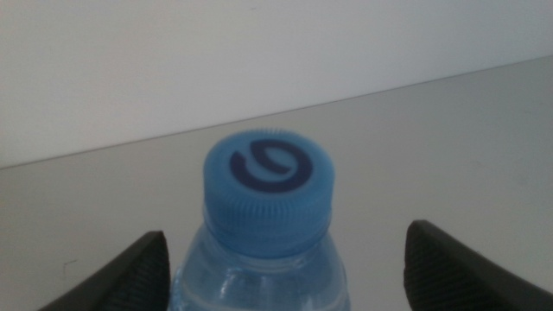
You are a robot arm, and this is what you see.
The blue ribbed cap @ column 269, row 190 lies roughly 206 millimetres from the fingertips.
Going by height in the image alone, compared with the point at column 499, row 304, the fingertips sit higher.
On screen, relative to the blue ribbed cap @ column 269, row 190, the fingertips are lower.
